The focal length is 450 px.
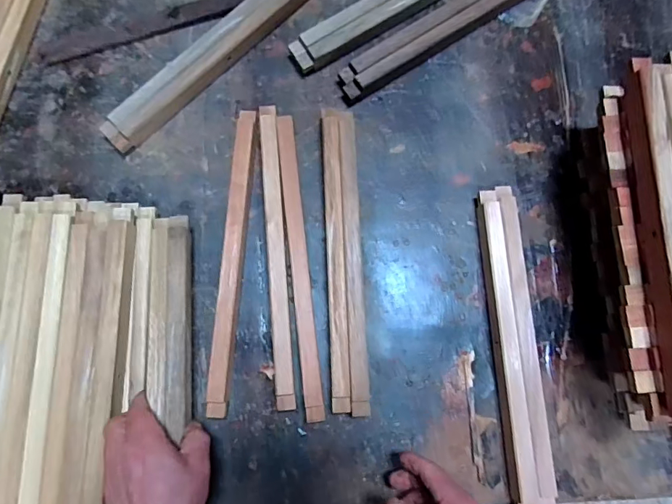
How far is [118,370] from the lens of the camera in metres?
0.46

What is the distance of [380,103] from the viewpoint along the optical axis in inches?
23.50

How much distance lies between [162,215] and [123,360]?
17.8 cm

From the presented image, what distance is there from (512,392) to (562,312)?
0.409 ft

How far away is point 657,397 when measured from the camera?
1.364 feet

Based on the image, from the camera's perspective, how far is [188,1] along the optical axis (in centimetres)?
62.9

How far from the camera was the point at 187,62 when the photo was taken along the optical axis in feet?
1.86

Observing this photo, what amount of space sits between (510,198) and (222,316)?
0.37m

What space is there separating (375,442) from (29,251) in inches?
16.90

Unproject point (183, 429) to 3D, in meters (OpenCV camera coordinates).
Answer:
(-0.150, 0.175, 0.439)

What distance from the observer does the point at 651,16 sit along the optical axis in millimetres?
639

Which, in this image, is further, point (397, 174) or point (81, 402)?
point (397, 174)

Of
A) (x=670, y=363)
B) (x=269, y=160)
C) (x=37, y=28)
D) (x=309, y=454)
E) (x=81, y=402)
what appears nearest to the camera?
(x=670, y=363)

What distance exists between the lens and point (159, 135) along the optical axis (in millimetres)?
581

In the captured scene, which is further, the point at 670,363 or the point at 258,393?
the point at 258,393

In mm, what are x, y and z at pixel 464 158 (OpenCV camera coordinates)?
(165, -120, 582)

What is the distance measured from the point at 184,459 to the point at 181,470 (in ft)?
0.04

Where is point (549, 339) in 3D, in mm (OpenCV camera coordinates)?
(252, 104, 531)

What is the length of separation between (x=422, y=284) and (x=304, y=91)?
0.970ft

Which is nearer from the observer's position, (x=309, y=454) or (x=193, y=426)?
(x=193, y=426)

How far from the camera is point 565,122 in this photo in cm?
59.9

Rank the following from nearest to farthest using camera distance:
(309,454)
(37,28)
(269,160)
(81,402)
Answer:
1. (81,402)
2. (309,454)
3. (269,160)
4. (37,28)

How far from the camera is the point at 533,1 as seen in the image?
0.63m
